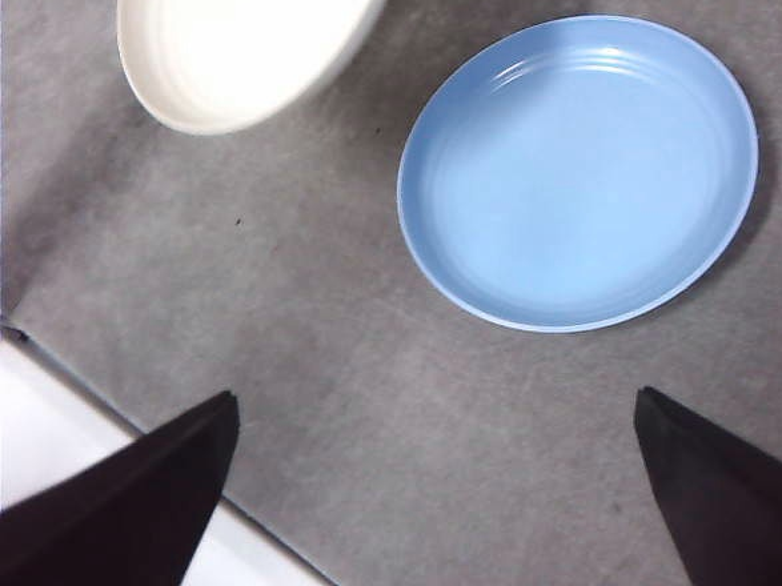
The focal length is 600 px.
The lateral shift required before the jaws line up with the blue plate near x=578, y=172 is 0.084 metres right.
In the wrist view, the vertical jog that puts the tool tip in line with the white plate near x=240, y=27 is 0.074 metres up.
The left-right offset of the white plate near x=240, y=27 with respect to the end effector is 0.115 metres left.
